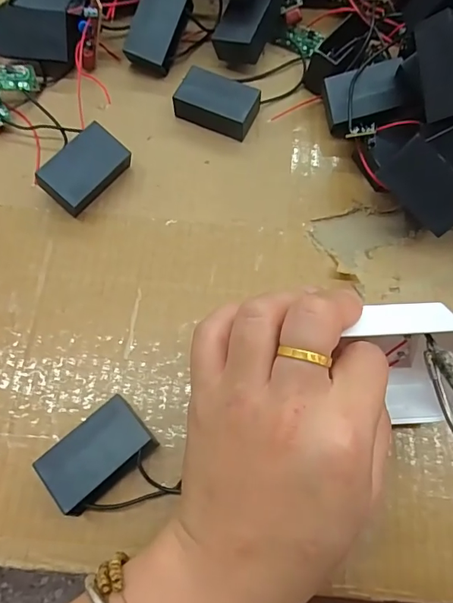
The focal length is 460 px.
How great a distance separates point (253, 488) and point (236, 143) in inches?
8.25

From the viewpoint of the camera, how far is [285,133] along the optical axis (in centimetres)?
29.1

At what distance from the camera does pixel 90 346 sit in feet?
0.784

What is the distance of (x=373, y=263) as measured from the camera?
26.0 cm

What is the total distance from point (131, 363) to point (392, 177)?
16.7cm

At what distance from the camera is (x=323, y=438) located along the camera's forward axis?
5.95 inches

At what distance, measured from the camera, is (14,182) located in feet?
0.904

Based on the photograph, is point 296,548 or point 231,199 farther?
point 231,199

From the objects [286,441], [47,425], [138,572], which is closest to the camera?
[286,441]

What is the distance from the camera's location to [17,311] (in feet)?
0.807

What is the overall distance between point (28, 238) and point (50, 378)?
8.5cm

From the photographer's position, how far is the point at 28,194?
0.272m

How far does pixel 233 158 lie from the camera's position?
0.284m

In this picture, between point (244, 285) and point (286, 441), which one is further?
point (244, 285)

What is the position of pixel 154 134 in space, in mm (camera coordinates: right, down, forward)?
(-45, -106, 289)

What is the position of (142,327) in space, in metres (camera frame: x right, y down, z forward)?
(-0.044, 0.014, 0.243)

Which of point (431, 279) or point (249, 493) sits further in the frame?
point (431, 279)

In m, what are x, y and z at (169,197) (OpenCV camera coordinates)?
(-0.034, -0.062, 0.273)

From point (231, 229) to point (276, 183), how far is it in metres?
0.043

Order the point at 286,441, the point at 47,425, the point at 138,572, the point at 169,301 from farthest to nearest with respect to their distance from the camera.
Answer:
the point at 169,301 → the point at 47,425 → the point at 138,572 → the point at 286,441

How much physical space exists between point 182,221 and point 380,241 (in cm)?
11.6

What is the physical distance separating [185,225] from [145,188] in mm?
36

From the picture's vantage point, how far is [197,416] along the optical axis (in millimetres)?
175
